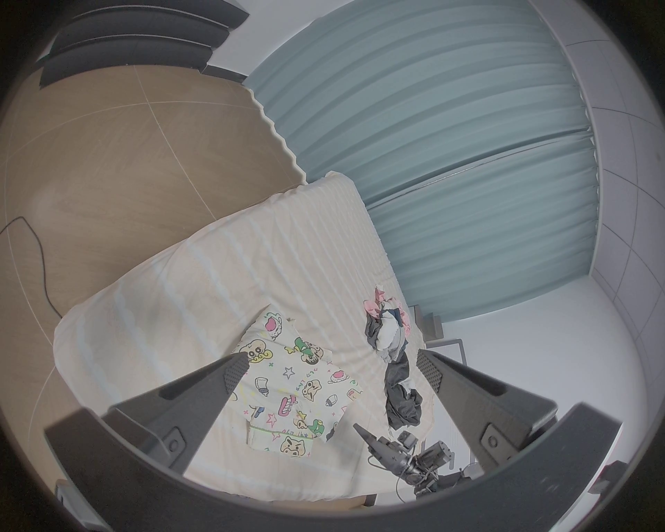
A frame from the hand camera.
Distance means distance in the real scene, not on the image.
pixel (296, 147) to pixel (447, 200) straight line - 1.38 m
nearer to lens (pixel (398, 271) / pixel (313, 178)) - pixel (313, 178)
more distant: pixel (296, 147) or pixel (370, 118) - pixel (296, 147)
